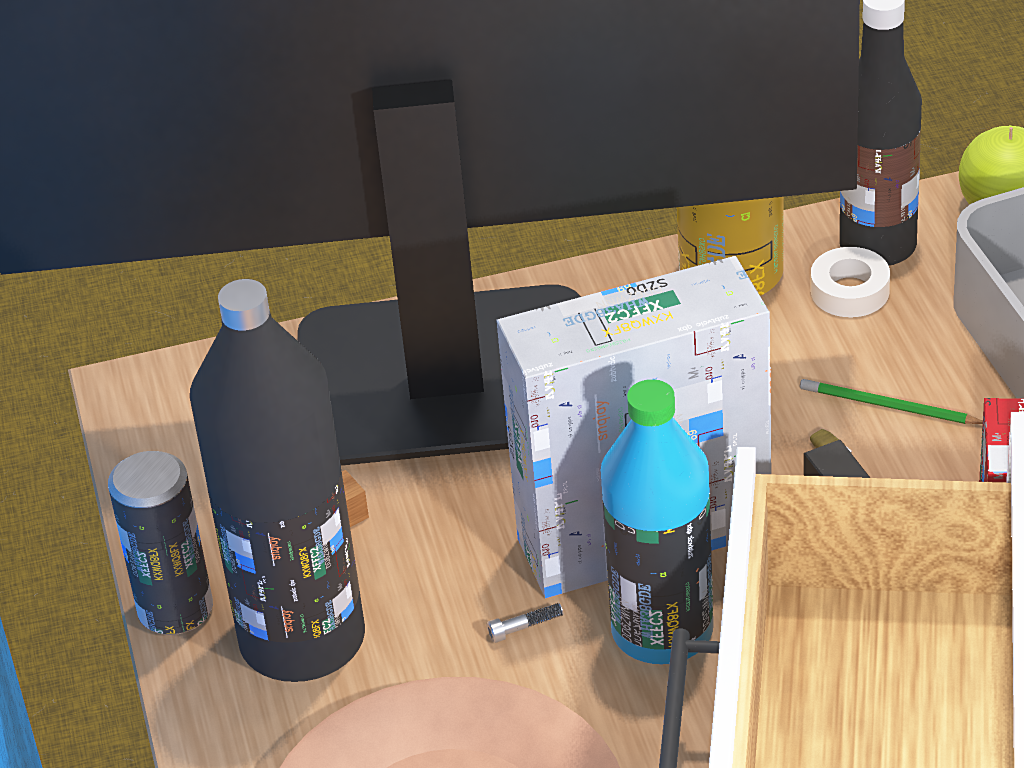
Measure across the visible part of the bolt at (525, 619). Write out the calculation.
Physical span ≈ 5.3 cm
Edge pixels: (489, 632), (561, 608)
Span in the image = √((561 - 489)² + (632 - 608)²) = 76 px
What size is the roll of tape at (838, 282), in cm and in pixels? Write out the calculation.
Physical span ≈ 5.9 cm
Edge pixels: (811, 282), (889, 282)
Span in the image = 889 - 811 = 78 px
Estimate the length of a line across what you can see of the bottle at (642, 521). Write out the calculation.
Physical span ≈ 6.8 cm
Edge pixels: (604, 523), (709, 519)
Span in the image = √((709 - 604)² + (523 - 519)²) = 105 px
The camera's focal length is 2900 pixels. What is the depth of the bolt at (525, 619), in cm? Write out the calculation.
Distance = focal length · physical span / span in the image = 2900 · 5.3 / 76 = 202.2 cm
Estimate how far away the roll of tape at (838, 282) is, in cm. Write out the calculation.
Distance = focal length · physical span / span in the image = 2900 · 5.9 / 78 = 219.4 cm
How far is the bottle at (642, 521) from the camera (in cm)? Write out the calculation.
Distance = focal length · physical span / span in the image = 2900 · 6.8 / 105 = 187.8 cm
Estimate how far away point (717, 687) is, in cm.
175.5
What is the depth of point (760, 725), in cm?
189.1
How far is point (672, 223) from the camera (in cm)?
361.4
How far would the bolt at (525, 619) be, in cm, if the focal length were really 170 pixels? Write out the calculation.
Distance = focal length · physical span / span in the image = 170 · 5.3 / 76 = 11.9 cm
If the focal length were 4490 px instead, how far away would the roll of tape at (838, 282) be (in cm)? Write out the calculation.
Distance = focal length · physical span / span in the image = 4490 · 5.9 / 78 = 339.6 cm
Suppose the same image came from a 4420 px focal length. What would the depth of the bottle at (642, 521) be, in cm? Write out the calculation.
Distance = focal length · physical span / span in the image = 4420 · 6.8 / 105 = 286.2 cm
